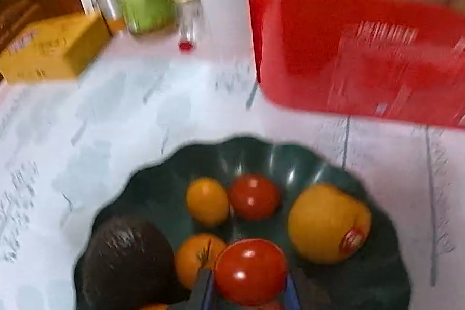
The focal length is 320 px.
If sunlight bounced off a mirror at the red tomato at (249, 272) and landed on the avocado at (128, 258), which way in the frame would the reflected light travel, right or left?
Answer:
Left
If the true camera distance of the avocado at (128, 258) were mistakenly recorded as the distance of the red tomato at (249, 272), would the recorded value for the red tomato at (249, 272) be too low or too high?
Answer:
Too high
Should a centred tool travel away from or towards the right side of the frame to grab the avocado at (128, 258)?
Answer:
Away from
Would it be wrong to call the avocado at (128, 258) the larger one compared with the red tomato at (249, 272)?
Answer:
No
